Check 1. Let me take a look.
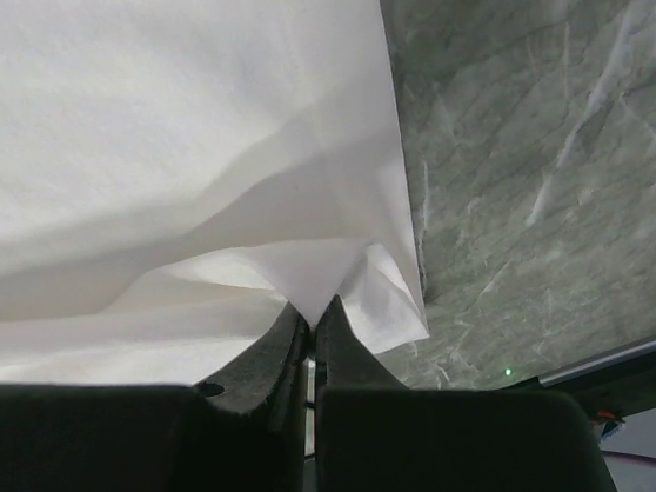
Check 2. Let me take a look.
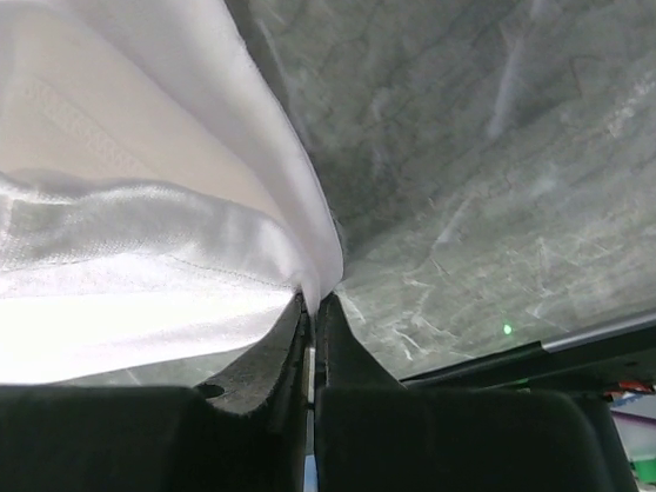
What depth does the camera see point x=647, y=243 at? Approx. 147 mm.
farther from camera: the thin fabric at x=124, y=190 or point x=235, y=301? Point x=235, y=301.
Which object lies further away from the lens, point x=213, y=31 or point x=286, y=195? Point x=286, y=195.
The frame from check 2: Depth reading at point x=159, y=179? Approx. 108 mm.
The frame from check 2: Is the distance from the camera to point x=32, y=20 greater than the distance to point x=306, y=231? No.
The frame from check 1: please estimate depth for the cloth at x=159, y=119 Approx. 137 mm.
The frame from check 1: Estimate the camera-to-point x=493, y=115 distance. Approx. 144 mm.
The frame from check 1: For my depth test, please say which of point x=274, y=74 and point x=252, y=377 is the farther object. Point x=274, y=74.
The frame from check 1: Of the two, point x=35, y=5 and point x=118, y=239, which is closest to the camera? Point x=35, y=5.
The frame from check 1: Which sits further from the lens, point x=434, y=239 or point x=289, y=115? Point x=434, y=239.
